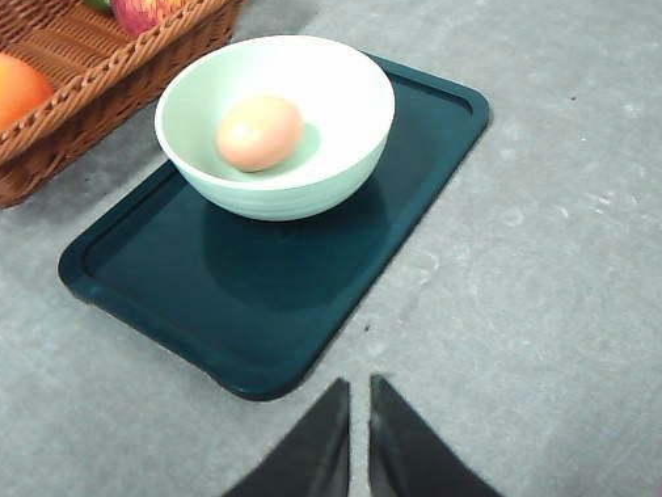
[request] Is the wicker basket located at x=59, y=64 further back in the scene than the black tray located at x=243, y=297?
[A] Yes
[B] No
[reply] [A]
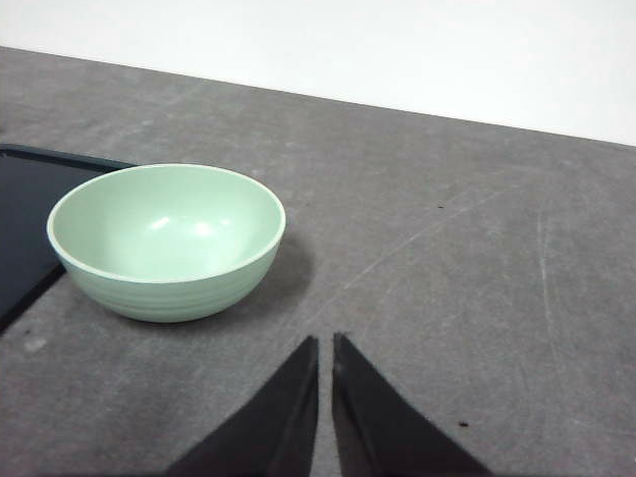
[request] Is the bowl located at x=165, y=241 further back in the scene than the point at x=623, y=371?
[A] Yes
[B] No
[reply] [A]
